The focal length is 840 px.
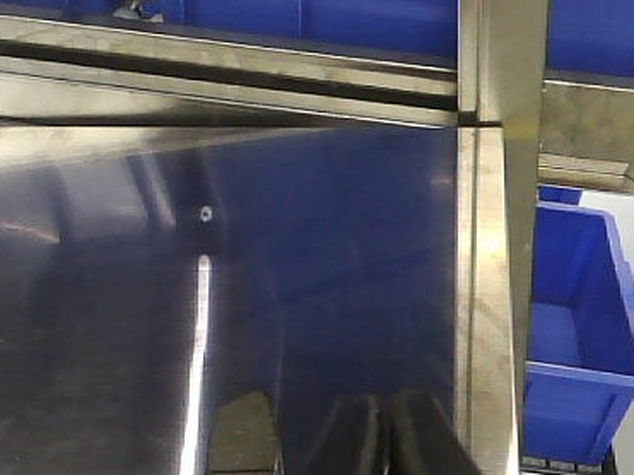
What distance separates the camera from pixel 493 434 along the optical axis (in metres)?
0.402

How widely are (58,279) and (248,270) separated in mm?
116

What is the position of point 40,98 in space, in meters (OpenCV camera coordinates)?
(-0.220, -0.111, 0.699)

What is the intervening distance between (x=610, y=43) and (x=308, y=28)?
0.832ft

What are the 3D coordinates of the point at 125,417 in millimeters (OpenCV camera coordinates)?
(-96, 91, 435)

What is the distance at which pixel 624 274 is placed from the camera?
1.168 m

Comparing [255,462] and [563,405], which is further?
[563,405]

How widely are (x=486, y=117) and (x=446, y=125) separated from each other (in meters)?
0.036

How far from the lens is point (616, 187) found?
73.8cm

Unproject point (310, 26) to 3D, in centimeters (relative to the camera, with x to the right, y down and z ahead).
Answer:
(-0.5, -17.9, 72.1)

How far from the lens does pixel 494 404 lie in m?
0.418

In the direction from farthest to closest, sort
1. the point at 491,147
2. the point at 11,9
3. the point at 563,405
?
the point at 563,405 > the point at 11,9 > the point at 491,147

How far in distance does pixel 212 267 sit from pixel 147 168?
0.448 ft

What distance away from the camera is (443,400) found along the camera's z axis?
1.390 feet

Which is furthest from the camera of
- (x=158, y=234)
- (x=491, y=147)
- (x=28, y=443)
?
(x=491, y=147)

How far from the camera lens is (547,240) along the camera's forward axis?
1.334 m

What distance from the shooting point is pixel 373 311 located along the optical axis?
0.483 m

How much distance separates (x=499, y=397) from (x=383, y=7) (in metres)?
0.394

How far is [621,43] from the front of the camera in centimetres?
68.6

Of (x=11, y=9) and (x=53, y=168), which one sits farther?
(x=11, y=9)

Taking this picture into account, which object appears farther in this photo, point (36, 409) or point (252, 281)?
point (252, 281)

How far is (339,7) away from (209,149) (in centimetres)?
17.2

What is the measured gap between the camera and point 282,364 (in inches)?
17.91
